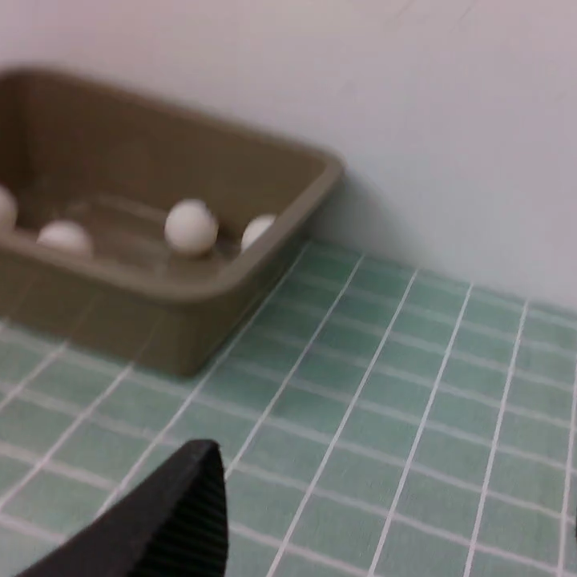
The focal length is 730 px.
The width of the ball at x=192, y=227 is 3.6 centimetres.
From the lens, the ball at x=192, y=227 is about 50.9 centimetres away.
